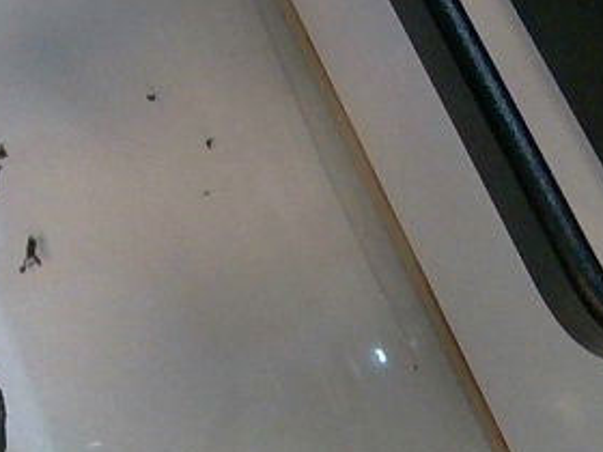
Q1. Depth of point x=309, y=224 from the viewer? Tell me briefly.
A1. Relative to the camera, point x=309, y=224 sits at a depth of 32.1 centimetres.

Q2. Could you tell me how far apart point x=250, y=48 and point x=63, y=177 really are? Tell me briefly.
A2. In the real scene, point x=250, y=48 and point x=63, y=177 are separated by 8.9 centimetres, point to point.

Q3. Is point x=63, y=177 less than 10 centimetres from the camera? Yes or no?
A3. No

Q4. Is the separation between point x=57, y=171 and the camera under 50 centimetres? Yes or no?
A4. Yes

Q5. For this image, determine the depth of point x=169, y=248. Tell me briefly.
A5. From the lens, point x=169, y=248 is about 31.0 centimetres away.

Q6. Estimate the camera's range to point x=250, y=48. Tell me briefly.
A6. From the lens, point x=250, y=48 is about 33.6 centimetres away.

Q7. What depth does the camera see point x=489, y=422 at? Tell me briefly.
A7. Point x=489, y=422 lies at roughly 30.2 centimetres from the camera.

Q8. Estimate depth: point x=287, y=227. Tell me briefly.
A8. Relative to the camera, point x=287, y=227 sits at a depth of 31.9 centimetres.

